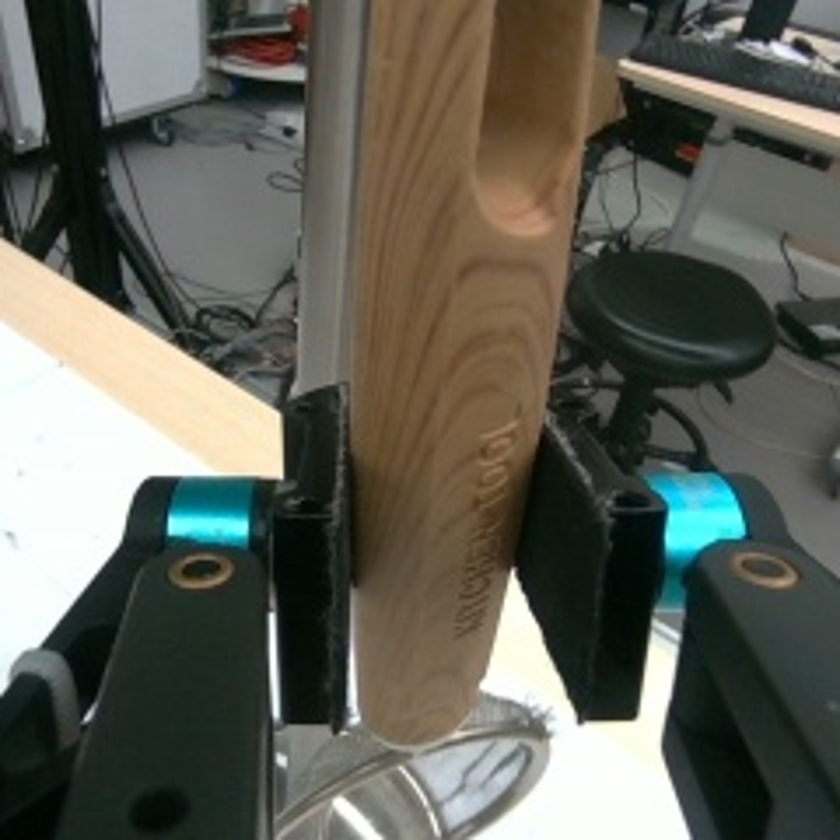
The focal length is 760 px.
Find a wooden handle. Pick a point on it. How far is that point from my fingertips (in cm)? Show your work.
Where the fingertips would meet: at (413, 463), depth ≈ 11.2 cm
Wooden handle: at (470, 40), depth ≈ 6.8 cm
Ahead = object depth - fingertip depth = 6.8 - 11.2 = -4.4 cm
Right of the fingertips ≈ 0.2 cm
Down from the fingertips ≈ -4.1 cm
Straight-line distance = sqrt(ahead^2 + right^2 + down^2) = sqrt((-4.4)^2 + 0.2^2 + (-4.1)^2) = 6.0 cm
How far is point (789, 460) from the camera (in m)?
1.612
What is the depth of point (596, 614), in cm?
7.9
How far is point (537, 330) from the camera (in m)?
0.084
